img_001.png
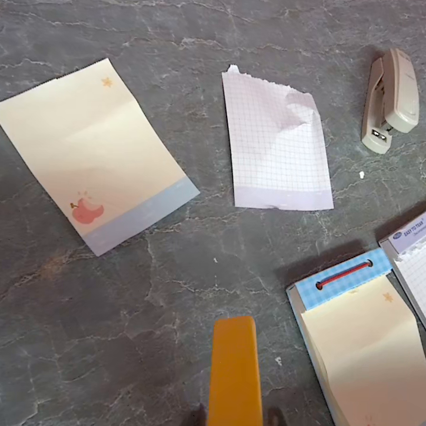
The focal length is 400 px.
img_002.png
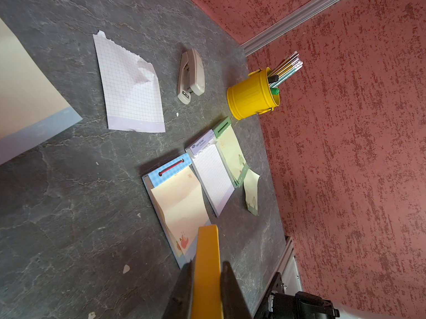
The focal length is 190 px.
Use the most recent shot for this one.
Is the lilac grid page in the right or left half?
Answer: left
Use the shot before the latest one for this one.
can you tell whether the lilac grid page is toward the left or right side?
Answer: right
